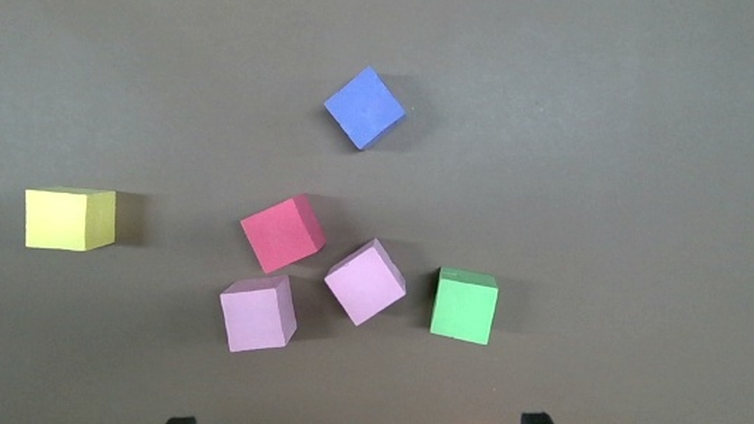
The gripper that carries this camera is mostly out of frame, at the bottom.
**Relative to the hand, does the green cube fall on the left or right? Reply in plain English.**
I'm going with right.

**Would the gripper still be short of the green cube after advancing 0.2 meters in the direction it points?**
Yep.

